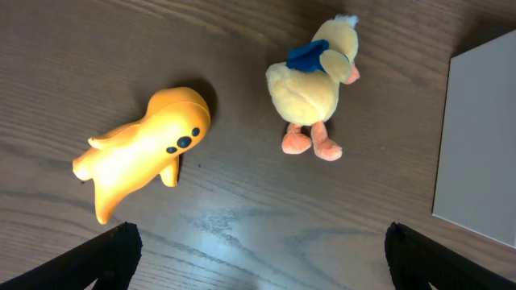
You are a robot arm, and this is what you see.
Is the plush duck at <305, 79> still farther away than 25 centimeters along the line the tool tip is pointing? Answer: No.
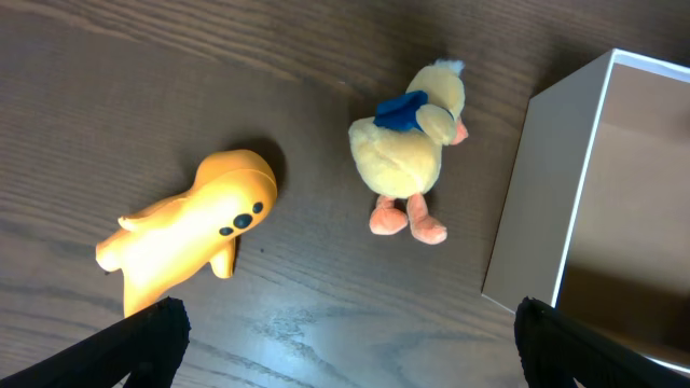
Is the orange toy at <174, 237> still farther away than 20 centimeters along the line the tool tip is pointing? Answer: No.
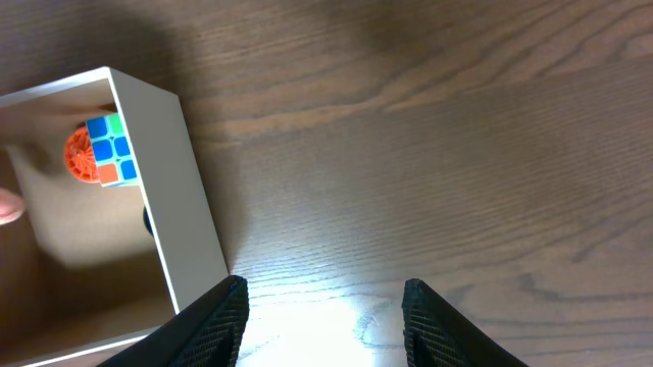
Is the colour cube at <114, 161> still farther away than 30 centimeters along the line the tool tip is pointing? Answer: No.
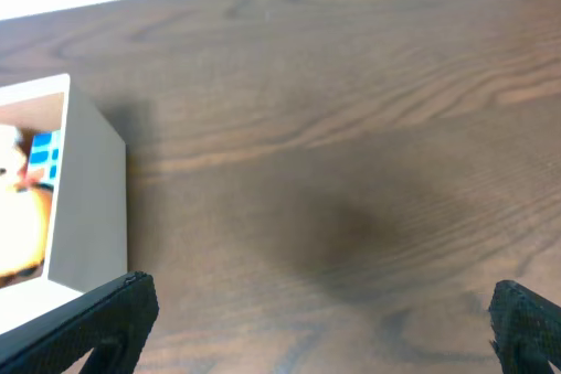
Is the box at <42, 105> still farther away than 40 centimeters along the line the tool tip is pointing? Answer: No.
